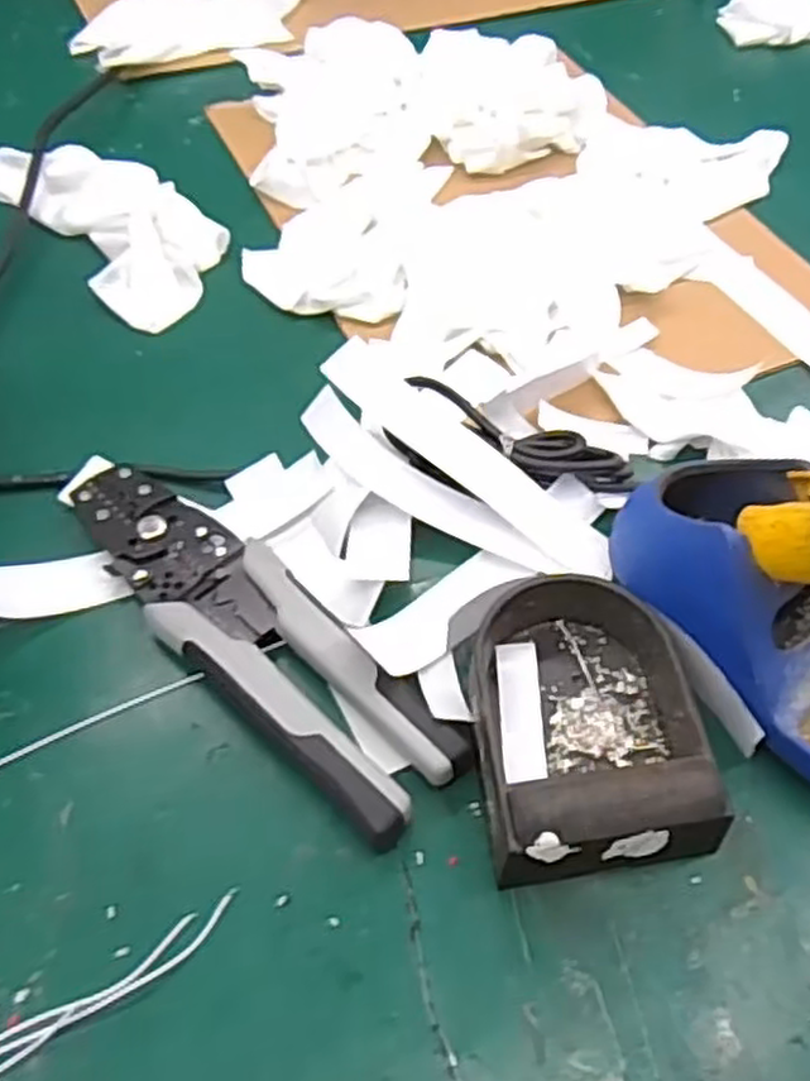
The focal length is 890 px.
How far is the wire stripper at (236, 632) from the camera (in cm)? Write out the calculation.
Opposite edges: (73, 484), (409, 808)
Real size ≈ 17.8 cm
Size in pixels = √((409 − 73)² + (808 − 484)²) = 467 px
Distance = focal length × real size ÷ size in pixels = 890 × 17.8 ÷ 467 = 33.9 cm
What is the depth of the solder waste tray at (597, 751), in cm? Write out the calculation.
Opposite edges: (563, 574), (613, 867)
Real size ≈ 10.5 cm
Size in pixels = √((613 − 563)² + (867 − 574)²) = 297 px
Distance = focal length × real size ÷ size in pixels = 890 × 10.5 ÷ 297 = 31.5 cm
